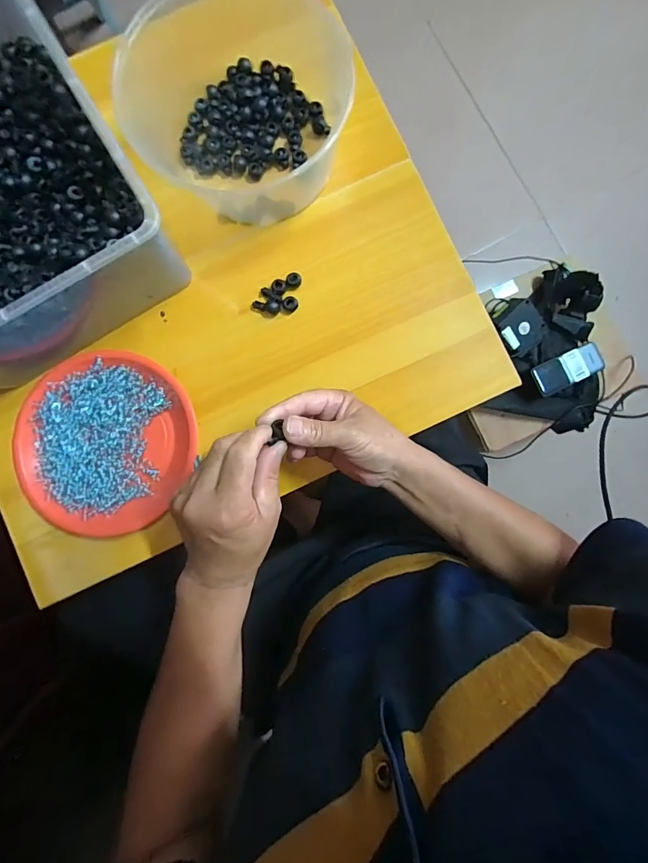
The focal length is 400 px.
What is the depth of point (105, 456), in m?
0.426
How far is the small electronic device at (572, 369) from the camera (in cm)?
68.1
